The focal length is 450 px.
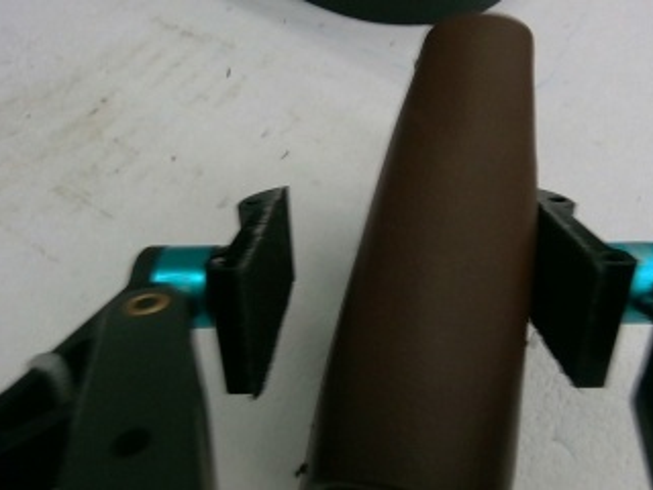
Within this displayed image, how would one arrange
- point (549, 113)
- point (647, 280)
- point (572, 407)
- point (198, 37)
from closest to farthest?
point (647, 280) → point (572, 407) → point (549, 113) → point (198, 37)

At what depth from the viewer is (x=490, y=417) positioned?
0.068m

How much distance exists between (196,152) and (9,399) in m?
0.131

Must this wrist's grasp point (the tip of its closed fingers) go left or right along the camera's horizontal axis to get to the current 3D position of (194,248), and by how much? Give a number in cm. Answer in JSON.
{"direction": "left", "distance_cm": 4.4}

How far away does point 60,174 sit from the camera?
18.0cm

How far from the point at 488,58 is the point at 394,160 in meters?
0.034

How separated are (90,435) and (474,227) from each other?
6.5cm

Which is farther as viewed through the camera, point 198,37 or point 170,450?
point 198,37

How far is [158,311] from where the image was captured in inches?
2.81

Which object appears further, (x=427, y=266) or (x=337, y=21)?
(x=337, y=21)

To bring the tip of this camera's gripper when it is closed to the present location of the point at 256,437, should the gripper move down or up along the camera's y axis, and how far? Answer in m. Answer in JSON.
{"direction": "down", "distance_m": 0.049}

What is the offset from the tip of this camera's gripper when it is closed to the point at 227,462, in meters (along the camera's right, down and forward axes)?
(-0.046, 0.054, 0.015)

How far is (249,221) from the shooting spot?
9.4cm

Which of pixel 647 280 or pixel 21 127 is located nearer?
pixel 647 280

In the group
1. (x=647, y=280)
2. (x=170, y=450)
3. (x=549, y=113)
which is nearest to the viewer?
(x=170, y=450)

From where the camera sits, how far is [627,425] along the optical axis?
0.125m

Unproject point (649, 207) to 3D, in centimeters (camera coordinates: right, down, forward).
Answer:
(12.8, -1.5, 16.4)

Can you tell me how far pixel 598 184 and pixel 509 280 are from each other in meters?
0.123

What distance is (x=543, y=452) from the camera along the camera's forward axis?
12.3 centimetres

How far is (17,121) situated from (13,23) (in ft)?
0.232

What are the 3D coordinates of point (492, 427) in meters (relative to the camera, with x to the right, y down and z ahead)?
(0.026, 0.029, 0.068)

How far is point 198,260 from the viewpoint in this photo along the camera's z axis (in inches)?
3.39

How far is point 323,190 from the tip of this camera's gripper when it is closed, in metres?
0.070

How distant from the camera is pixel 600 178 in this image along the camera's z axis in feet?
0.564

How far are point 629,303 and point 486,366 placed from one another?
0.031m

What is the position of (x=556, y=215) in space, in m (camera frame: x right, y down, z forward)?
(0.047, -0.006, 0.087)

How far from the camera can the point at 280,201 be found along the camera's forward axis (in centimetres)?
10.3
